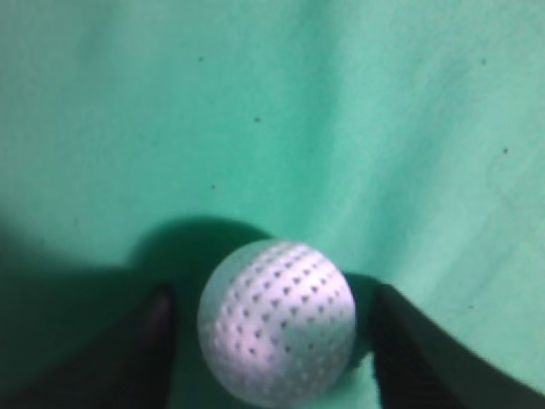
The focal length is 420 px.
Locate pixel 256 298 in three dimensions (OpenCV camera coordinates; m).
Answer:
(-0.005, 0.028, 0.109)

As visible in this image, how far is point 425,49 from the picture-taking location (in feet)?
0.441

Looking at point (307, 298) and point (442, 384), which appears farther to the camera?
point (307, 298)

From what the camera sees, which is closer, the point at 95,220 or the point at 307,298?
the point at 307,298

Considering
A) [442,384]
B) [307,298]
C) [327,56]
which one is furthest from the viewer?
[327,56]

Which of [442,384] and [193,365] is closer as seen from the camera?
[442,384]

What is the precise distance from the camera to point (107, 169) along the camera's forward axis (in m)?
0.133

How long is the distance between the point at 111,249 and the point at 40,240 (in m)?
0.024

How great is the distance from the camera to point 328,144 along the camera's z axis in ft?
0.444

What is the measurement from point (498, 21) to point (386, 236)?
0.255 ft

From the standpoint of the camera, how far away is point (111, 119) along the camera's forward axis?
0.133 metres

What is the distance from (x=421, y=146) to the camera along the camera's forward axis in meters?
0.139

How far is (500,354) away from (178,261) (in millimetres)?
110

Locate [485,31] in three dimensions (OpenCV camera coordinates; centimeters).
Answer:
(6.8, -5.0, 13.5)

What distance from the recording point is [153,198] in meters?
0.133

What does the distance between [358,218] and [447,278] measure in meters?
0.035

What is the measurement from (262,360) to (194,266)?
39 mm

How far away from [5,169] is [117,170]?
37 mm

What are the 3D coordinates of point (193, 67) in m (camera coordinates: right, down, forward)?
(-0.025, -0.038, 0.131)

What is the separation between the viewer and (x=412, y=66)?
0.135 m

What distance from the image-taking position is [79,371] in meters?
0.073

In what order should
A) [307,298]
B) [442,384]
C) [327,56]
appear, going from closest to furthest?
[442,384], [307,298], [327,56]

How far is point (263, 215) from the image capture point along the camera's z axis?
132mm
